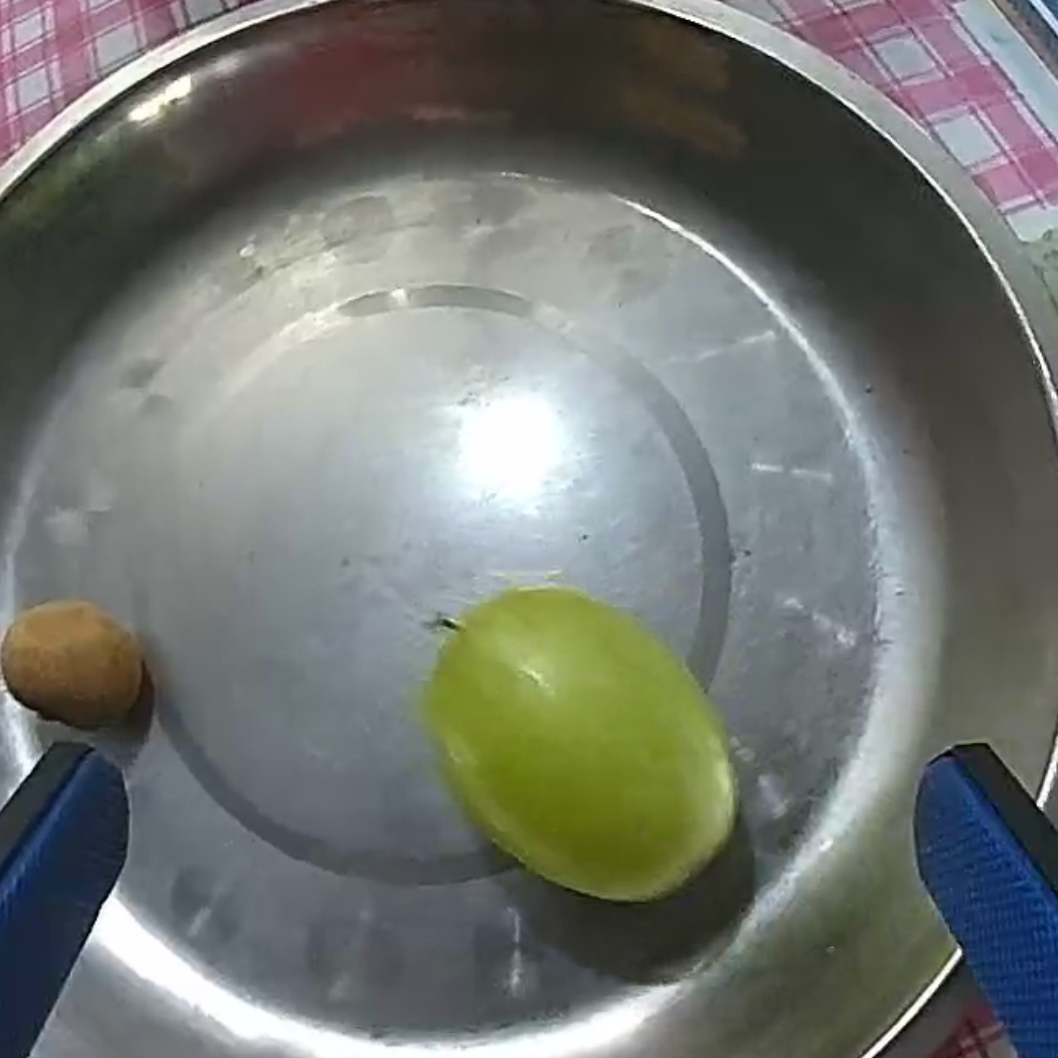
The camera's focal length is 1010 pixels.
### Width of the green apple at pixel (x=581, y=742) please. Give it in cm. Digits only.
4.0

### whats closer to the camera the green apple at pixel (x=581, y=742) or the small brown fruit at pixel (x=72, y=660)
green apple

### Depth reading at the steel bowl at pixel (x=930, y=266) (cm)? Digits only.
16.3

